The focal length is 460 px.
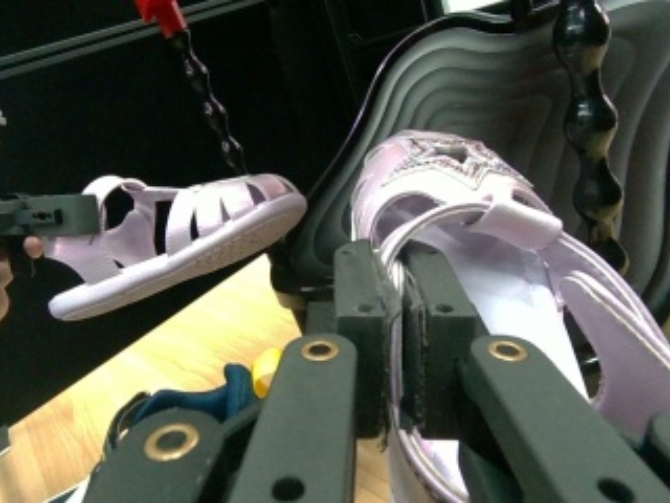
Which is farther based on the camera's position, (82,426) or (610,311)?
(82,426)

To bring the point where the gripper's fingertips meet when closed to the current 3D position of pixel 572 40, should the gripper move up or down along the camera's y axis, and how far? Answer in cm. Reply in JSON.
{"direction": "up", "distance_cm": 7.0}

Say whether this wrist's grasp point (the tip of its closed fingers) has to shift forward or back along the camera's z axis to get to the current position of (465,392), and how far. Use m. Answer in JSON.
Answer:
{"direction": "back", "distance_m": 0.039}

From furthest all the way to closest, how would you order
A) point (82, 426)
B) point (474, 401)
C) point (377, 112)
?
point (82, 426), point (377, 112), point (474, 401)

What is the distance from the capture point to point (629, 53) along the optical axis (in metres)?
0.271

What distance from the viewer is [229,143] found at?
331mm

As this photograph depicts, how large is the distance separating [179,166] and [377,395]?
122.8 centimetres

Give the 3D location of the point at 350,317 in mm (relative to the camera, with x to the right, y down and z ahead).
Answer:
(3, 11, 78)

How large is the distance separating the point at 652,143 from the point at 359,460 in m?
0.262

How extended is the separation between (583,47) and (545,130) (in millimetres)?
162

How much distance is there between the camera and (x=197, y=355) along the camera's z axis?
0.497 meters

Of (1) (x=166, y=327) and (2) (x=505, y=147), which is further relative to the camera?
(1) (x=166, y=327)

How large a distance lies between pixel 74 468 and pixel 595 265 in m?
0.453

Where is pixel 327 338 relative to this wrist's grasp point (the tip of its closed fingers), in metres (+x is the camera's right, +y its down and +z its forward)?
(-0.013, 0.008, -0.037)

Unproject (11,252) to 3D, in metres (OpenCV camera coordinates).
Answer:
(-0.206, 0.001, 0.293)

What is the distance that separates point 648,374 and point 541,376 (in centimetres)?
5.6

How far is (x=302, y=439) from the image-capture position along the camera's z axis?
0.054m

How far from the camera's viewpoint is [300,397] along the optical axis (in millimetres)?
61

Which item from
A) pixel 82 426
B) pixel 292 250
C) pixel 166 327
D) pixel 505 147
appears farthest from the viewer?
pixel 166 327

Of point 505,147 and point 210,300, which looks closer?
point 505,147

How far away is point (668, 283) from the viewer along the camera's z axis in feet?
0.622

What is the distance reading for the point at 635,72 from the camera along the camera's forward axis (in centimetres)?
26.2

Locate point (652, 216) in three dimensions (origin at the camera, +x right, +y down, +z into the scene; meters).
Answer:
(0.151, -0.016, 0.211)

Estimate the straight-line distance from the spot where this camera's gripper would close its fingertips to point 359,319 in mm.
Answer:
36

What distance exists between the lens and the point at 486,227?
10.7cm

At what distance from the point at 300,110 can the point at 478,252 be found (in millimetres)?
1418

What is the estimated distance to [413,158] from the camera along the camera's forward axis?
0.493ft
